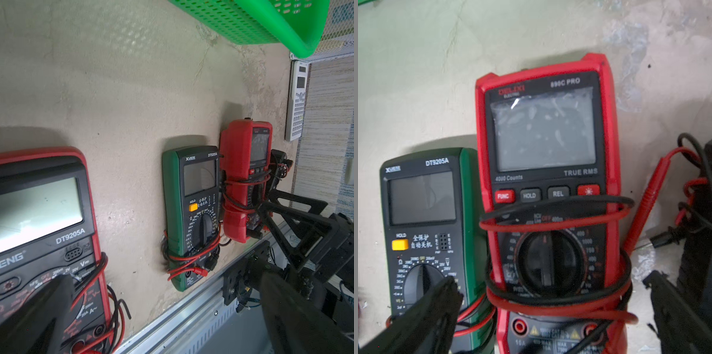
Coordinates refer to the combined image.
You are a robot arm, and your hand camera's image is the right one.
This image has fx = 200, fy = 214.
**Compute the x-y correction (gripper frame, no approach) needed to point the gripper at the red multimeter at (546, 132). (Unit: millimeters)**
Left 5 mm, then up 59 mm

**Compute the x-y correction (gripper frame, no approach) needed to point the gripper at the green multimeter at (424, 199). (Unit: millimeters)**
Left 102 mm, then up 3 mm

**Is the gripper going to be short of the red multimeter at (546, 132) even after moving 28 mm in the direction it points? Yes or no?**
Yes

